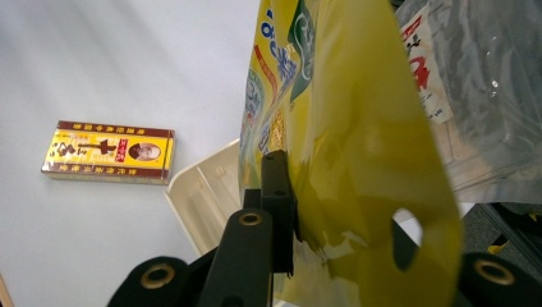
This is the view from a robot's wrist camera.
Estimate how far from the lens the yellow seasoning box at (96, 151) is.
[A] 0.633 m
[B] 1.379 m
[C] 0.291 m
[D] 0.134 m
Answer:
C
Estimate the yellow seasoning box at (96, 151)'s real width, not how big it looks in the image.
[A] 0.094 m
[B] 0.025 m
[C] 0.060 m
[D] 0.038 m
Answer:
C
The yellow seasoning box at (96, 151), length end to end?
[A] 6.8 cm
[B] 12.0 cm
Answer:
B
